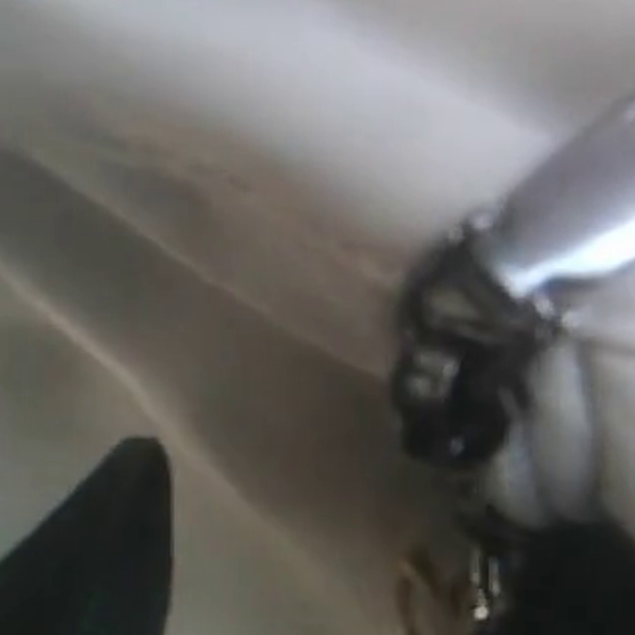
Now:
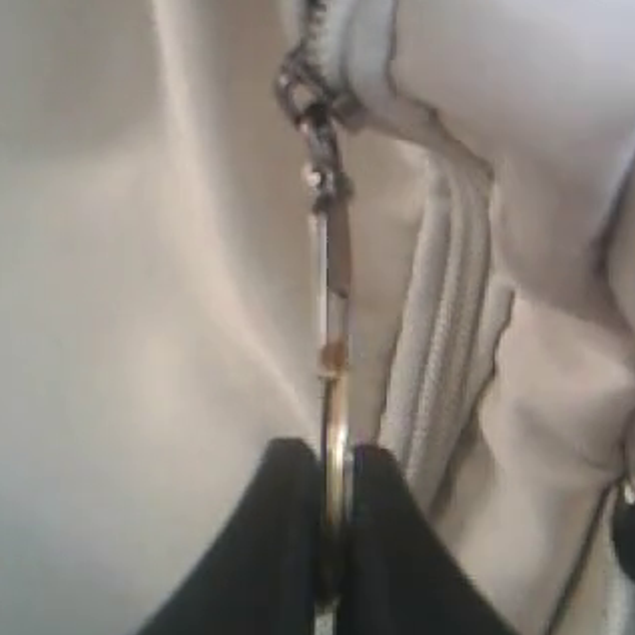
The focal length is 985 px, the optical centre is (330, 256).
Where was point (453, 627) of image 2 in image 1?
on the gripper
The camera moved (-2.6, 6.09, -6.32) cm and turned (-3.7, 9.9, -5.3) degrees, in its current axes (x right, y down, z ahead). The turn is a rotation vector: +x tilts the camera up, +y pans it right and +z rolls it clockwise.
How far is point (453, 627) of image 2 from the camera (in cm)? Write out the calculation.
Match in image 1: it moves with the camera, so can't triangulate
Estimated depth ~ 7.9 cm
